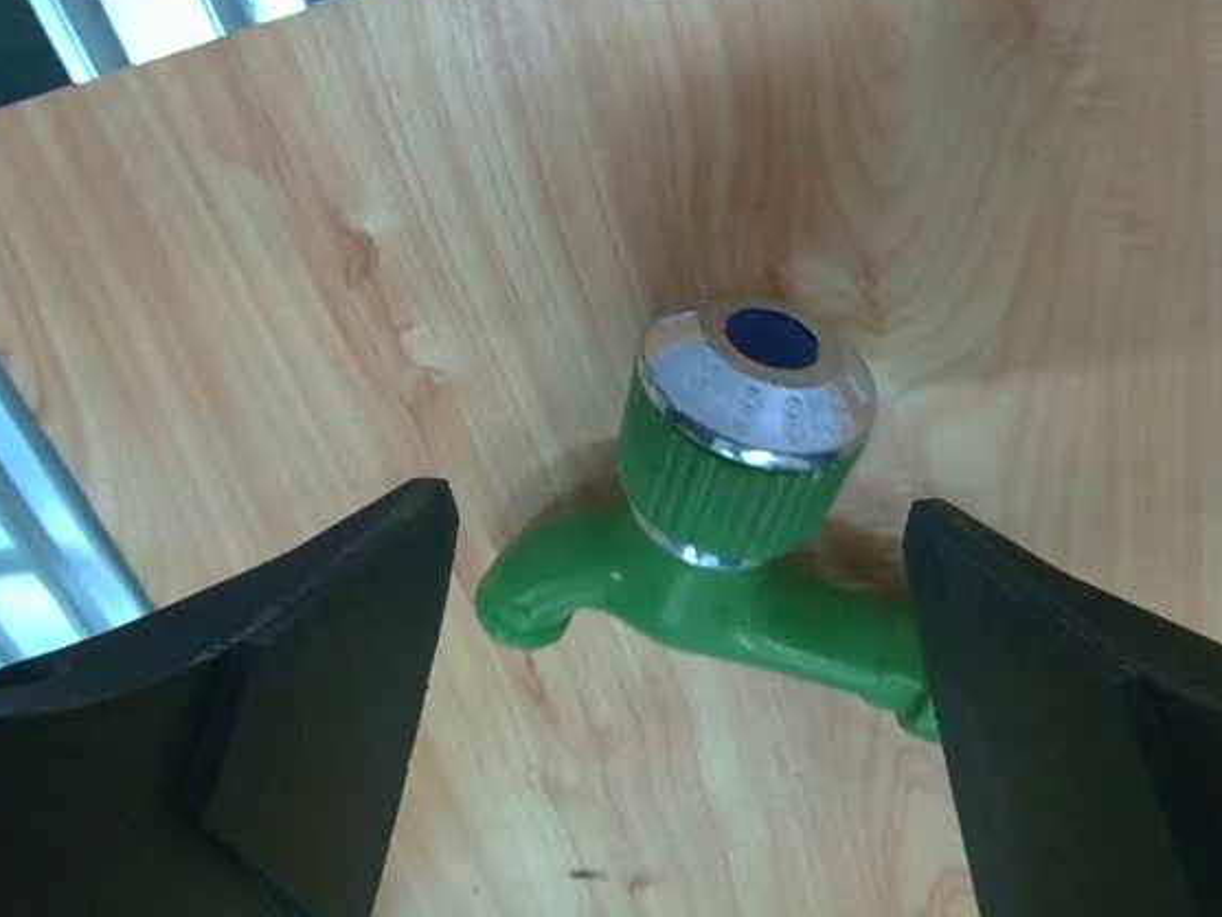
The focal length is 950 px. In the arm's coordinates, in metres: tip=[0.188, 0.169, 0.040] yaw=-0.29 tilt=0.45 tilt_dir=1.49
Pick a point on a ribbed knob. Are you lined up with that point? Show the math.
Ribbed knob: at (749, 411)
Where the gripper would land: (675, 517)
Offset right in the picture ≈ 0.010 m
Offset up in the picture ≈ 0.021 m
Picture right, in the arm's axes = (cos(yaw), sin(yaw)) = (cos(-0.29), sin(-0.29)) = (0.958, -0.286)
Picture up, in the arm's axes = (-sin(yaw), cos(yaw)) = (0.286, 0.958)
Move = offset right · picture right + offset up · picture up = 0.010 · (0.958, -0.286) + 0.021 · (0.286, 0.958) = (0.016, 0.017) m
New position = tip + move = (0.188, 0.169) + (0.016, 0.017) = (0.204, 0.186) m
Distance to move = √(0.016² + 0.017²) = 0.023 m
Lined up (within 0.02 m)? 0.023 ≥ 0.02, so no
